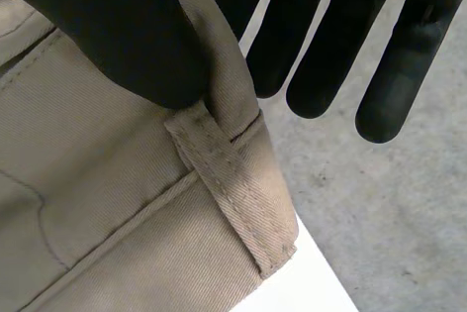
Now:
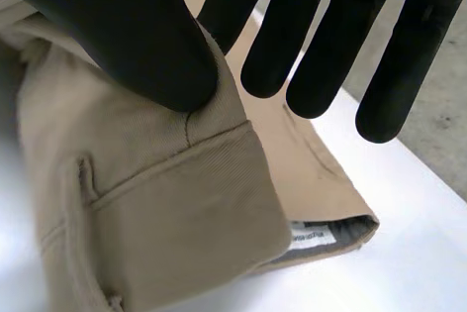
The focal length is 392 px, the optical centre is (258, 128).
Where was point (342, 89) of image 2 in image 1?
hidden
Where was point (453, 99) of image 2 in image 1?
[332, 162]
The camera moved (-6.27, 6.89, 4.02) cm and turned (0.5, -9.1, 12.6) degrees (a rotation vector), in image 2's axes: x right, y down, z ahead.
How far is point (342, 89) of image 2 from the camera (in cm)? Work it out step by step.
Same point in image 1: hidden, so can't triangulate
Estimated depth ≈ 68.7 cm
